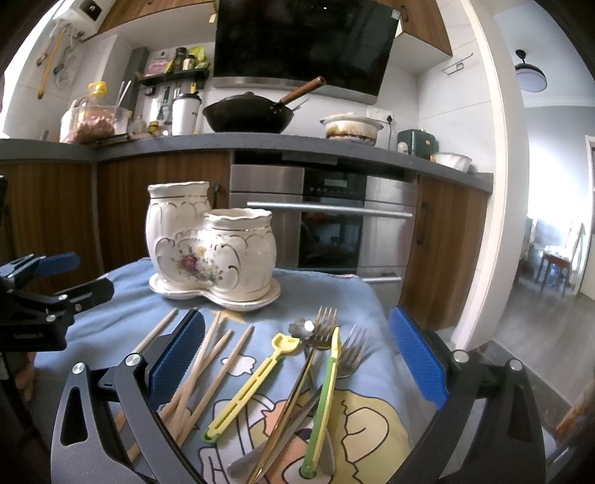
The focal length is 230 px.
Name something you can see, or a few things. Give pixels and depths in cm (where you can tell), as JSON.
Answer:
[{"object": "open doorway", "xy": [550, 261]}, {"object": "yellow plastic utensil", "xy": [256, 380], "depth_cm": 15.8}, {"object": "oven", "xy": [327, 223], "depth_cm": 66.2}, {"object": "wok", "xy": [249, 115], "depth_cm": 69.9}]

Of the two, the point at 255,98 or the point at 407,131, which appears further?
the point at 407,131

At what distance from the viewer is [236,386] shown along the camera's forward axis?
0.15 m

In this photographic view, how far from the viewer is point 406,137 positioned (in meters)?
1.05

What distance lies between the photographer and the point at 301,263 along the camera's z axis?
26.86 inches

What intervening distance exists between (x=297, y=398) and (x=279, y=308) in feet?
0.47

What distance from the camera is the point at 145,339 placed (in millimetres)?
181

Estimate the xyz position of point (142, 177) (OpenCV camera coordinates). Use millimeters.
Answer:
(-454, -202, 537)

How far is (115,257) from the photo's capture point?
580 millimetres

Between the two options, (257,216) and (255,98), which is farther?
(255,98)

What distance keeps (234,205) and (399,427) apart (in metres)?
0.60

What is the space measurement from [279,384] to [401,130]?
1.45m

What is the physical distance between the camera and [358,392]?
0.503 feet

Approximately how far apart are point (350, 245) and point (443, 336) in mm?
735

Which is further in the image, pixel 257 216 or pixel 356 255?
pixel 356 255

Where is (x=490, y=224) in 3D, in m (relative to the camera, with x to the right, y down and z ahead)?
(0.836, -0.093, 0.730)

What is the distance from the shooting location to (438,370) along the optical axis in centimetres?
6.0

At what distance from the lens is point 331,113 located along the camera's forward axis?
3.624 feet
